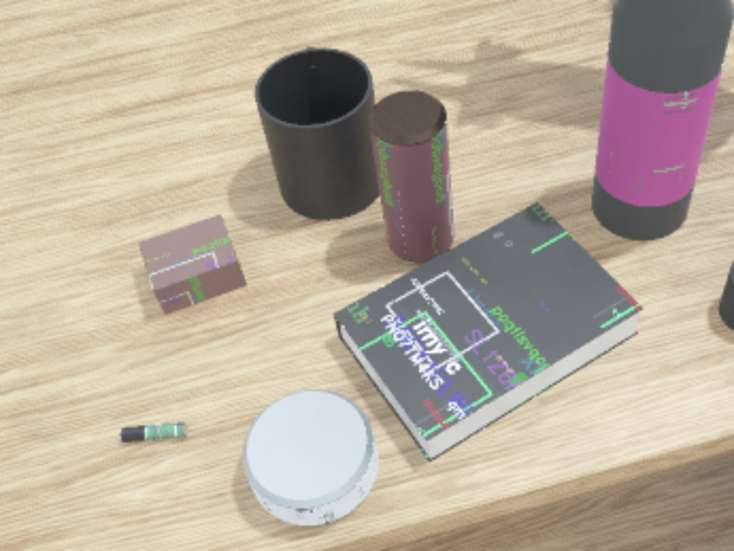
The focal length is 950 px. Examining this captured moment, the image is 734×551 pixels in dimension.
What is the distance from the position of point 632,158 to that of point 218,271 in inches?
12.29

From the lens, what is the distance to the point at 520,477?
0.616 meters

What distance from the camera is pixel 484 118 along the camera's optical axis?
82.3 cm

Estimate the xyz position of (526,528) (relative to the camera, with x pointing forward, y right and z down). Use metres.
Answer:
(1.282, 0.217, 0.345)

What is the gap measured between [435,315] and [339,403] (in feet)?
0.309

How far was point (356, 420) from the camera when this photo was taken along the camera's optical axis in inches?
24.27

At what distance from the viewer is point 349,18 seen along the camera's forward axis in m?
0.927

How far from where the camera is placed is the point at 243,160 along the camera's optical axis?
2.701 feet

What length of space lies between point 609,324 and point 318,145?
247mm

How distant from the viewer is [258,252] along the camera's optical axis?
759 mm

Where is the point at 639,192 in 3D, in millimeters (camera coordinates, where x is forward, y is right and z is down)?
(682, 198, -60)

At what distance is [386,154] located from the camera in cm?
64.5

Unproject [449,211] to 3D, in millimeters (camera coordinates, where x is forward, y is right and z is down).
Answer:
(706, 62, -47)

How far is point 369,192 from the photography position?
764 millimetres

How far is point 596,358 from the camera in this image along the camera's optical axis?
66.3 centimetres

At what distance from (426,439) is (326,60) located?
0.316 meters
